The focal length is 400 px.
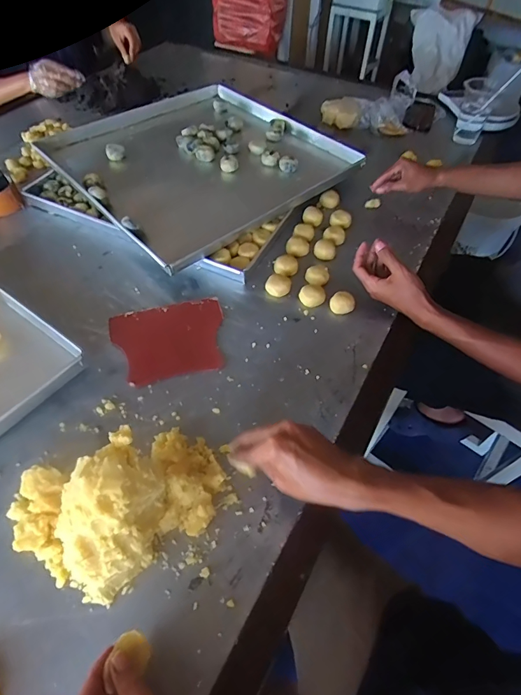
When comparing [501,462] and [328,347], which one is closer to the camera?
[328,347]

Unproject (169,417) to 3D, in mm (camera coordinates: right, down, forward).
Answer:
(-122, 94, 534)

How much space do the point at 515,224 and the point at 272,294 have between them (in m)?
1.250

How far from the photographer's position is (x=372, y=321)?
64.3 centimetres

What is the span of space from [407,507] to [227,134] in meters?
0.848

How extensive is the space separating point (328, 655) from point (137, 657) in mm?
250

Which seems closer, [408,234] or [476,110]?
[408,234]

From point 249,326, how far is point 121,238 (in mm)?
315

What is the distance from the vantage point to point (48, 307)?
62.9cm

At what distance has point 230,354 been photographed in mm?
593

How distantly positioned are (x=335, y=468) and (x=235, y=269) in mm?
394

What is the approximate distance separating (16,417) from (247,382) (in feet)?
0.991

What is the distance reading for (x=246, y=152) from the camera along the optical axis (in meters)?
0.872

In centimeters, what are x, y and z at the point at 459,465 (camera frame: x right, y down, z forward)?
(61.9, 36.6, 123.3)

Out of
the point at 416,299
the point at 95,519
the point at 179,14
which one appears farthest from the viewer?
the point at 179,14

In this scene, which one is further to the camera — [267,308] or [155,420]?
[267,308]

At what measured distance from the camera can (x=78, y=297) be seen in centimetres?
64.8

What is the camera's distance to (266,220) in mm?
757

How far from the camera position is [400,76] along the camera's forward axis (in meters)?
1.071

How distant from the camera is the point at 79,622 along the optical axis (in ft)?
1.287

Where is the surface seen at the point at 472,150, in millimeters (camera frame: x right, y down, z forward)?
(546, -506, 1021)

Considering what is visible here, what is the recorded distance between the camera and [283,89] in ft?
3.890

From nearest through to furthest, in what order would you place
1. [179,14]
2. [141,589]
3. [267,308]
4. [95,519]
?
[95,519] < [141,589] < [267,308] < [179,14]
